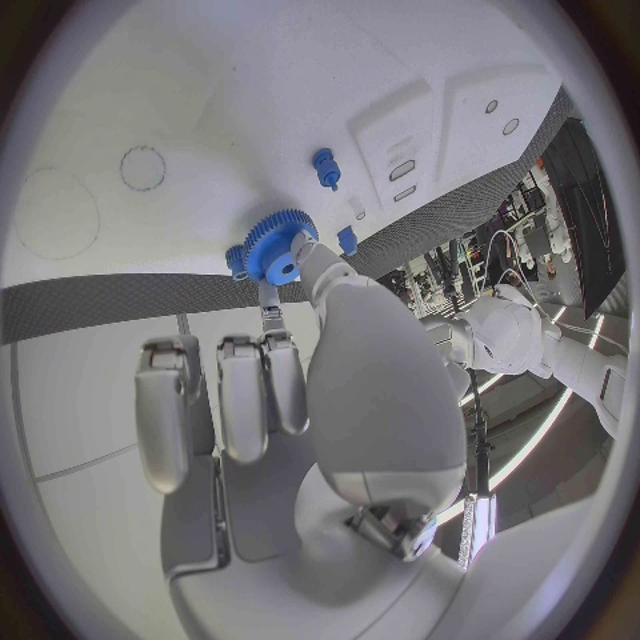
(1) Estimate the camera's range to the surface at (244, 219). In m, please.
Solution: approx. 0.123 meters
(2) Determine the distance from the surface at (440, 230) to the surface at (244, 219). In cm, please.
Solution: approx. 40.3 centimeters
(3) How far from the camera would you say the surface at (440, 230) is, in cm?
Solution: approx. 32.3 centimeters
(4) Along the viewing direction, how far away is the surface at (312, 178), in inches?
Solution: approx. 4.4 inches
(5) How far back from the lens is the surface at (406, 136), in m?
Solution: approx. 0.086 meters
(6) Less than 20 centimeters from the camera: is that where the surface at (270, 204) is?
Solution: yes
